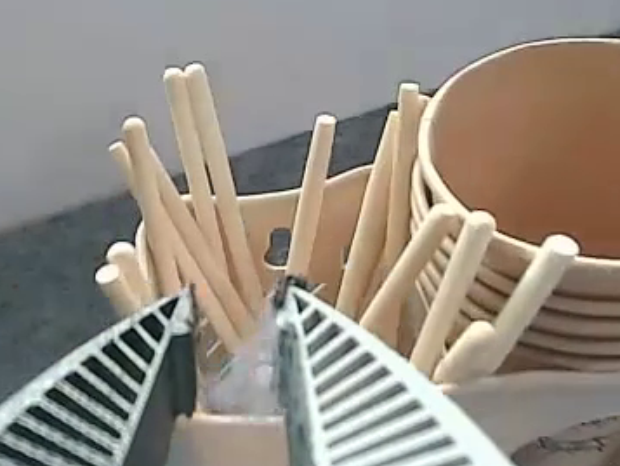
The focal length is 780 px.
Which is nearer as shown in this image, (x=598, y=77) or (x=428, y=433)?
(x=428, y=433)

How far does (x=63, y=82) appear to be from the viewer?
401 millimetres

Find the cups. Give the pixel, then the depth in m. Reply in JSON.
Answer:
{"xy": [586, 153], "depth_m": 0.219}

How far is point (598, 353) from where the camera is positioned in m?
0.18

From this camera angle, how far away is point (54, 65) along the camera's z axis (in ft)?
1.29

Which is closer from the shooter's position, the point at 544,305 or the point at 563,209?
the point at 544,305

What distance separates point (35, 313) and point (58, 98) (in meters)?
0.12

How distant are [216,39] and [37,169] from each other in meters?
0.12

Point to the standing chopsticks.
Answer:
(205, 169)

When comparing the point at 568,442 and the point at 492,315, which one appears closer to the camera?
the point at 492,315

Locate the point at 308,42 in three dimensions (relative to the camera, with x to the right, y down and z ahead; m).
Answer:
(-0.001, -0.112, 0.461)

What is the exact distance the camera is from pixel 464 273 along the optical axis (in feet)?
0.54

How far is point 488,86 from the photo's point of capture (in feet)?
0.67

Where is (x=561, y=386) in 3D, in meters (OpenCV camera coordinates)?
(0.056, 0.034, 0.187)

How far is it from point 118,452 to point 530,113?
156 millimetres

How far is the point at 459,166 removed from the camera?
217 mm

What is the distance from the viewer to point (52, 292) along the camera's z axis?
407 millimetres

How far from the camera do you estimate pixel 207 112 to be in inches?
8.52

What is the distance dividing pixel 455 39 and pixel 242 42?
15.4 cm
